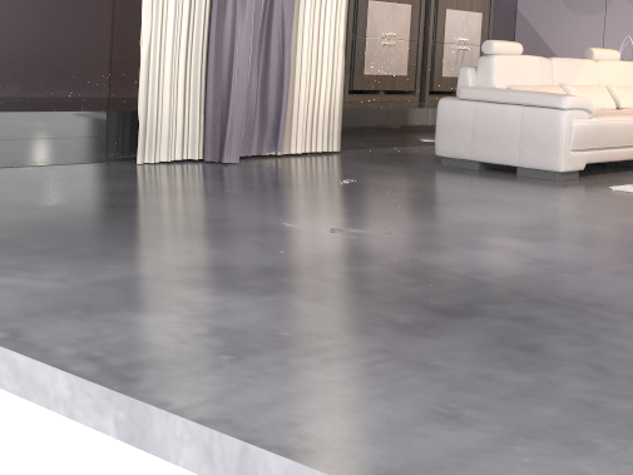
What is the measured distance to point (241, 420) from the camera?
226 centimetres

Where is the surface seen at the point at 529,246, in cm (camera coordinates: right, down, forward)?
(85, 3, 451)

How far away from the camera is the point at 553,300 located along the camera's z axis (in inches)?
140

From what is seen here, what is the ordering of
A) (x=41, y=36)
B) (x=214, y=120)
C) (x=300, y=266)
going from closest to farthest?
(x=300, y=266) < (x=214, y=120) < (x=41, y=36)

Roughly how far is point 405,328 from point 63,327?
909 millimetres

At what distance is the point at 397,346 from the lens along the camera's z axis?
2.89m

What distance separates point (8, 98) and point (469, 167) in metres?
3.00

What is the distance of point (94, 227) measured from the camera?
14.0 feet

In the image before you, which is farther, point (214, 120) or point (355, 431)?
point (214, 120)

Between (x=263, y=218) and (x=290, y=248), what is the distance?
2.18 ft

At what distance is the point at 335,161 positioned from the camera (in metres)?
7.28

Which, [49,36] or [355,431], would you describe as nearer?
[355,431]

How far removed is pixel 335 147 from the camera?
25.5 ft

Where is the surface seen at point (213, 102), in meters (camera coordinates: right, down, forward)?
(-0.62, -0.81, 6.61)

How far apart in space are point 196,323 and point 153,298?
288mm

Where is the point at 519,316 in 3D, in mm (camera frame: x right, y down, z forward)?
(587, 224, 3304)

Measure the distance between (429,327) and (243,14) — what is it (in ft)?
12.8

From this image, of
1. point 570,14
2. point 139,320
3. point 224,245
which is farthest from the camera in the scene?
point 570,14

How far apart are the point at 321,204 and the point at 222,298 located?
6.74 feet

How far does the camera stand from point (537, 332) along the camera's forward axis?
3127 millimetres

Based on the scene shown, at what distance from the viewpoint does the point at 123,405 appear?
7.77 feet

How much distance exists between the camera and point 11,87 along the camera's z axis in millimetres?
6982
